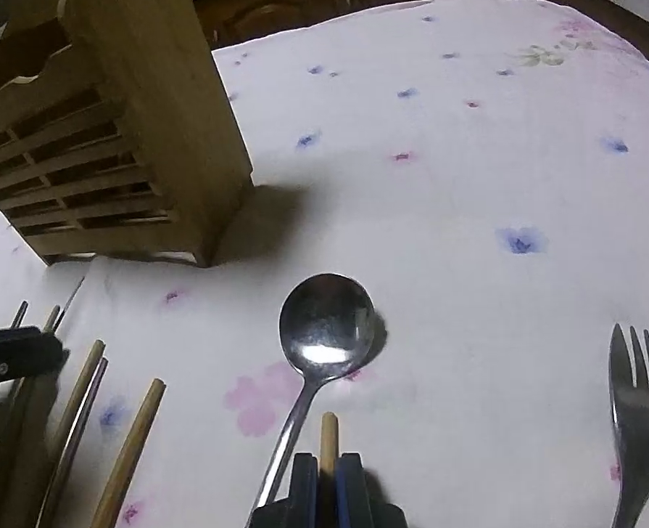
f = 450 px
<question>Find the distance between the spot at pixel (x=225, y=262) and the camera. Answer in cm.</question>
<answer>20.0 centimetres</answer>
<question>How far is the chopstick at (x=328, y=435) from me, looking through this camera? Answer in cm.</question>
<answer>12.6 centimetres</answer>
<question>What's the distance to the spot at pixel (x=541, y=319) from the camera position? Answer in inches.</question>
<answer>5.4 inches</answer>
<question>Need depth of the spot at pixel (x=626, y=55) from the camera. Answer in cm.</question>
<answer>26.9 centimetres</answer>
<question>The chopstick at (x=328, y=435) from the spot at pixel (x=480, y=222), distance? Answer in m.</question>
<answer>0.106 metres</answer>
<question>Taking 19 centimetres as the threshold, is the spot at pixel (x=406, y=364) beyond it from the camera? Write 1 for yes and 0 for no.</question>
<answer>0</answer>
